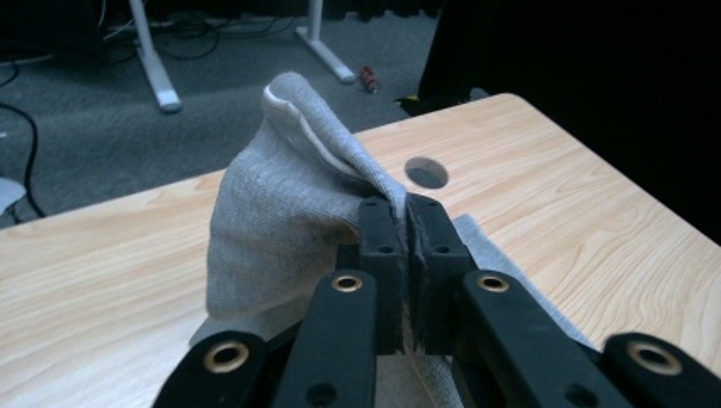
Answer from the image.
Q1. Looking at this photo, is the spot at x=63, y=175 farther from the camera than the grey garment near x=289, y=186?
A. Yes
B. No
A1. A. Yes

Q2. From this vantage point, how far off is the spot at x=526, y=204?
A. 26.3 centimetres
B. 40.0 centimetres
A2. B. 40.0 centimetres

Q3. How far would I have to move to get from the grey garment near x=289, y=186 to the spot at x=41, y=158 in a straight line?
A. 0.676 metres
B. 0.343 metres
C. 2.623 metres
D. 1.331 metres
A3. D. 1.331 metres

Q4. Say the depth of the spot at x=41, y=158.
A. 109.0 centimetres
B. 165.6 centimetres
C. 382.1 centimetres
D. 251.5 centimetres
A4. A. 109.0 centimetres

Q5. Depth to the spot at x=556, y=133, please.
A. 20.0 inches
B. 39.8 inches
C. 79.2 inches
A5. A. 20.0 inches

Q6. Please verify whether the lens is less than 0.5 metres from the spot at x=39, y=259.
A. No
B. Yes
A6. B. Yes

